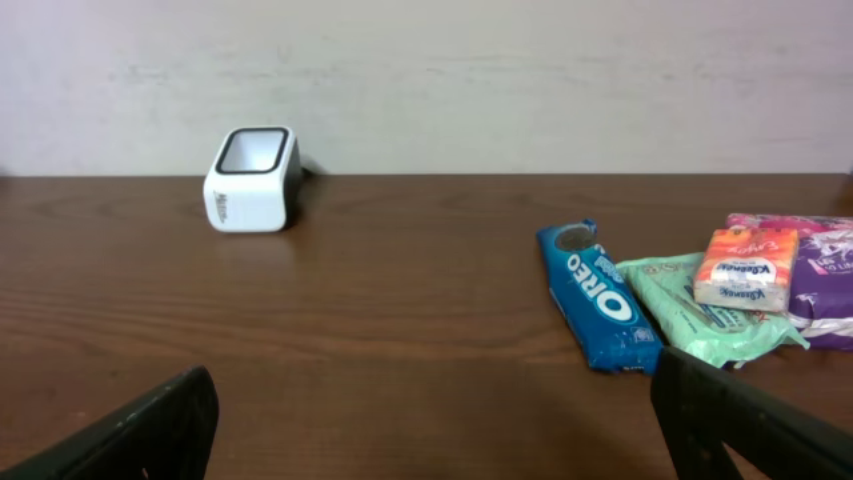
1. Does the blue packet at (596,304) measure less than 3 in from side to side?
yes
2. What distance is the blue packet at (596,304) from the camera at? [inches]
12.8
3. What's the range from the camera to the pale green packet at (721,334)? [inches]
11.5
